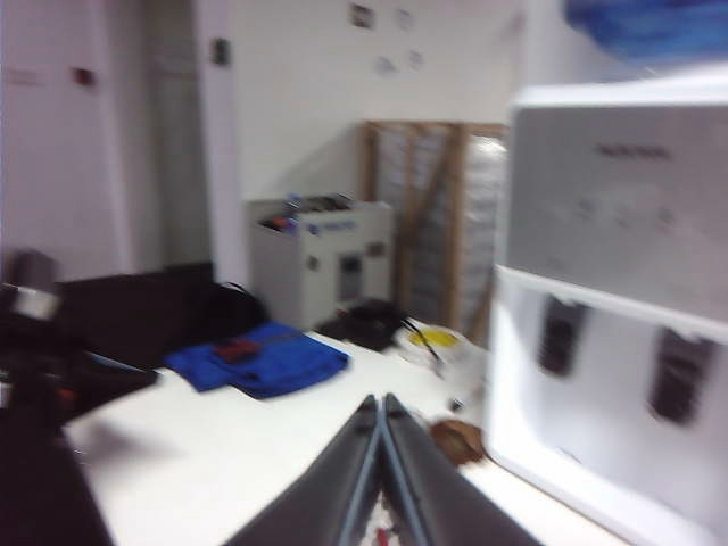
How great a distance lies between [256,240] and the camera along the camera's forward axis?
87.81 inches

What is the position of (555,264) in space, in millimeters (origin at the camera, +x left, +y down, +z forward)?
(-166, -7, 464)

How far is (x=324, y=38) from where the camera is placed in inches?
94.28

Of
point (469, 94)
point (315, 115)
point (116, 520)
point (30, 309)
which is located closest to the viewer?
point (30, 309)

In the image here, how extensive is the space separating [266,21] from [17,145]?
197.6 centimetres

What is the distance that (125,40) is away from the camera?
11.331 ft

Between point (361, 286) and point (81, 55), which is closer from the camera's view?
point (361, 286)

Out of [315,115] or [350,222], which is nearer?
[350,222]

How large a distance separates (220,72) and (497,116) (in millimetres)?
1835

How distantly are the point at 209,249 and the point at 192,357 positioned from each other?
343.7 centimetres

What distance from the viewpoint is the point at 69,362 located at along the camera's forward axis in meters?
0.43

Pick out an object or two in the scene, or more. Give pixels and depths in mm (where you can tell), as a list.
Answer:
- water dispenser [614,308]
- gray-black baffle [679,373]: 410 mm

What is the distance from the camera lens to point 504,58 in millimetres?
3283

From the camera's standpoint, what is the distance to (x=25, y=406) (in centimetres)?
41.6

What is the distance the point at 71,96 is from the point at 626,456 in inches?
147.90

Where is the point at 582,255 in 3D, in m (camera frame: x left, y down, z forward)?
(-0.182, -0.014, 0.444)

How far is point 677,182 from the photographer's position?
14.89 inches

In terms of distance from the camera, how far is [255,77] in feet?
7.22
